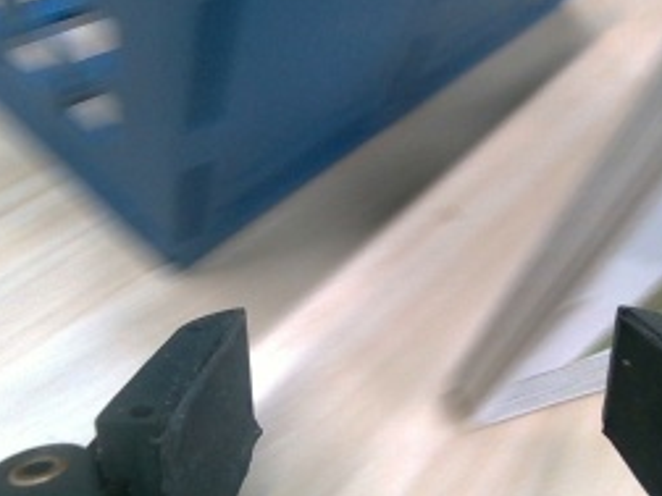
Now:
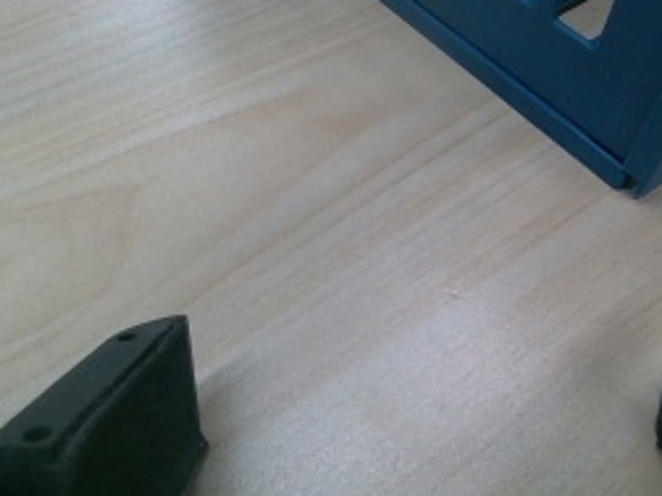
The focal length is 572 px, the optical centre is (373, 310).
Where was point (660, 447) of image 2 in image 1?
on the gripper
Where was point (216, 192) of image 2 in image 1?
out of view
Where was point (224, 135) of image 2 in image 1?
out of view
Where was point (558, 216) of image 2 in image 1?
[94, 297]
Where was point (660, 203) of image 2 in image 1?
[197, 279]
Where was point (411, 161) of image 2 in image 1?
out of view
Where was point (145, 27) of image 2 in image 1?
out of view
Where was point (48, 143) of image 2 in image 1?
out of view
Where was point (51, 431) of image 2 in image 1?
on the gripper
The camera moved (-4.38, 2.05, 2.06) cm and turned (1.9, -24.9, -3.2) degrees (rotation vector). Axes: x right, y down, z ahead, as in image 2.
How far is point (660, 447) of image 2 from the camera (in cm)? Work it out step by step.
Same point in image 1: it moves with the camera, so can't triangulate
Depth by eye ≈ 10.2 cm
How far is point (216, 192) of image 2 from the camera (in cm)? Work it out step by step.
Same point in image 1: out of view, so can't triangulate
Depth by eye ≈ 12.9 cm
